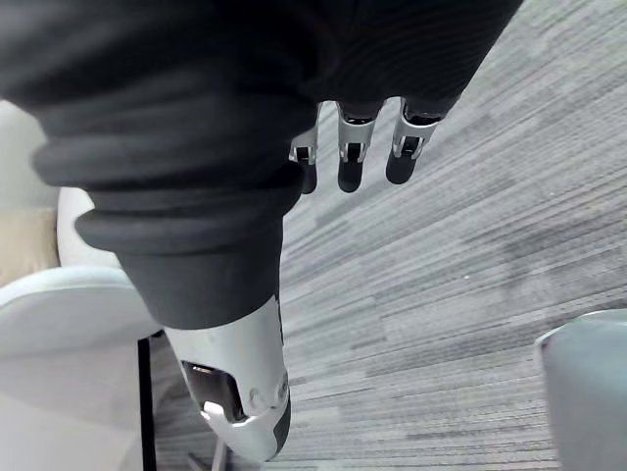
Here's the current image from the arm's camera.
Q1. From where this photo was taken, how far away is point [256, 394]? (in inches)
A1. 3.0 inches from the camera.

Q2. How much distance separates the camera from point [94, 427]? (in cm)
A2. The depth is 107.3 centimetres.

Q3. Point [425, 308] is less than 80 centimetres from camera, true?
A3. yep

